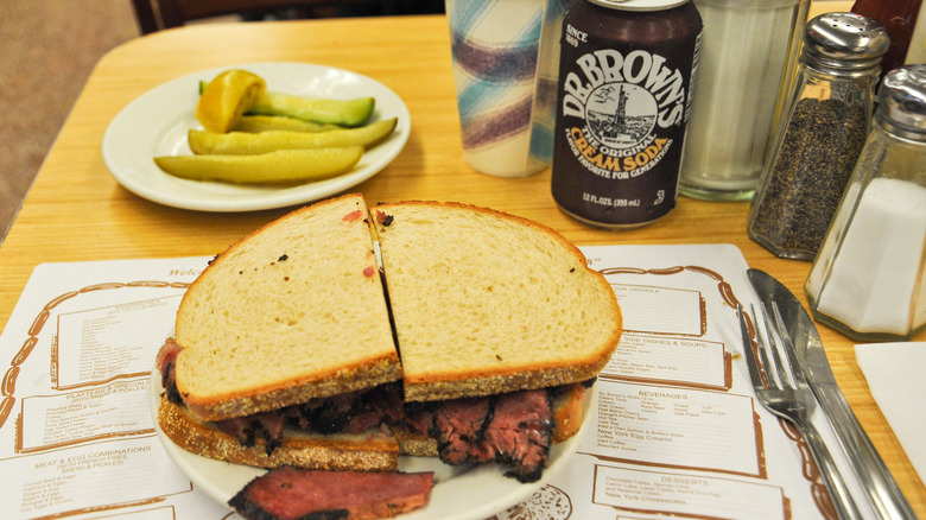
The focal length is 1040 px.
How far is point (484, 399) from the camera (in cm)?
35.3
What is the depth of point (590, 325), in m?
0.367
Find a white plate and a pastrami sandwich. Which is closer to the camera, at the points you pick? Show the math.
White plate: pixel (177, 116), depth: about 53.7 cm
Pastrami sandwich: pixel (389, 341), depth: about 35.0 cm
Comparison: 35.0 < 53.7
Answer: pastrami sandwich
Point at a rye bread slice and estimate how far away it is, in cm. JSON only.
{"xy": [490, 302], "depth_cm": 37.2}
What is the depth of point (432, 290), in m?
0.377
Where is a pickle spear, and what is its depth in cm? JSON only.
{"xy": [286, 139], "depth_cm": 49.6}
